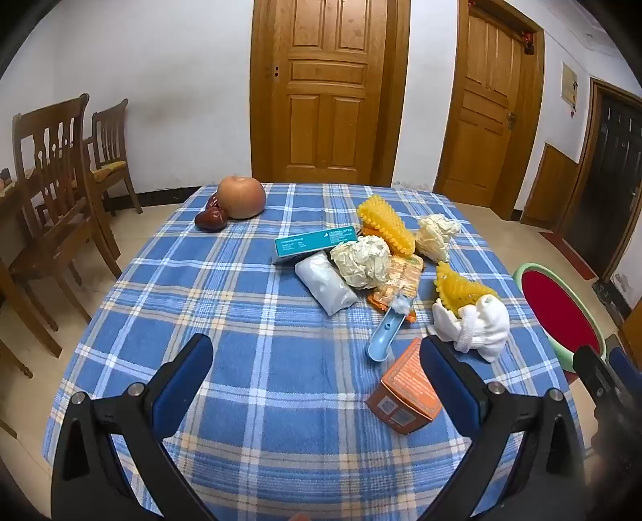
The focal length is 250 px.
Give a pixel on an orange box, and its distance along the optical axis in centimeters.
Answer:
(405, 395), 12.6 centimeters

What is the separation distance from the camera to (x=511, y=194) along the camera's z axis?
1690 mm

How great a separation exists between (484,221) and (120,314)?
2.250 meters

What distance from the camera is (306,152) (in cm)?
170.9

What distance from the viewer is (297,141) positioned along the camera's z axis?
1652 millimetres

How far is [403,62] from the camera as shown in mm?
1088

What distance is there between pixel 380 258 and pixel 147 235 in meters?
1.625

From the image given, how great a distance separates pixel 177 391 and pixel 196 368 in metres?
0.018

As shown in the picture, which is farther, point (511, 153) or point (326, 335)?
point (511, 153)

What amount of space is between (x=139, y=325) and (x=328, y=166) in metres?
1.797

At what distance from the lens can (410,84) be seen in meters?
1.184

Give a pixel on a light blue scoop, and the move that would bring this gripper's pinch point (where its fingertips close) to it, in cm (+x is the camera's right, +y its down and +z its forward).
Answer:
(387, 335), offset (6.0, 2.6, 7.0)

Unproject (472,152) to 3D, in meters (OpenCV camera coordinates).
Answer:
(1.313, -0.961, 1.647)

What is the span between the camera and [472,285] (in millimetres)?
202

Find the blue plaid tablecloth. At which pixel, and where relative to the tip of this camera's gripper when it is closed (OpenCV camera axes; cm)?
(249, 321), offset (-6.3, 1.7, 8.7)

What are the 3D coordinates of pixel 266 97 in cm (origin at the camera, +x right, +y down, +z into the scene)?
(-35.3, -113.8, 137.1)

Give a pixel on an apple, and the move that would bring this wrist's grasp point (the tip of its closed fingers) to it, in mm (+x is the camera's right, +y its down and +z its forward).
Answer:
(242, 197), offset (-109, -131, 203)

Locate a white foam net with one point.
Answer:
(480, 327)

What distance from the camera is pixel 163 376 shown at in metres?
0.069

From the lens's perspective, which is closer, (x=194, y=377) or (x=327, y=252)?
(x=194, y=377)

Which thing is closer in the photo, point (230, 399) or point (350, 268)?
point (230, 399)

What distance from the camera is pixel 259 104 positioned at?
1.327 m

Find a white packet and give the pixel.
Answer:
(325, 287)
